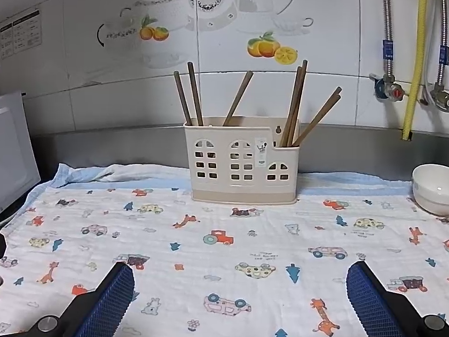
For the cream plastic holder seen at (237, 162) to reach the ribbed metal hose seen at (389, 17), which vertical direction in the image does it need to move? Up
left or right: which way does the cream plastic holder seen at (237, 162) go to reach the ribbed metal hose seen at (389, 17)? Right
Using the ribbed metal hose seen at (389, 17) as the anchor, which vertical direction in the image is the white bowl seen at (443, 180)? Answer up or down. Down
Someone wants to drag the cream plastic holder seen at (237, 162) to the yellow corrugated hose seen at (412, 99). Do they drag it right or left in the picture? Right
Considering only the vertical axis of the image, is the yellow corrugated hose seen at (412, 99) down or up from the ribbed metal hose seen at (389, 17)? Down
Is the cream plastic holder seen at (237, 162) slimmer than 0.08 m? No
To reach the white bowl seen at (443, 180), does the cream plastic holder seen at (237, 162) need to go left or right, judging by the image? Right
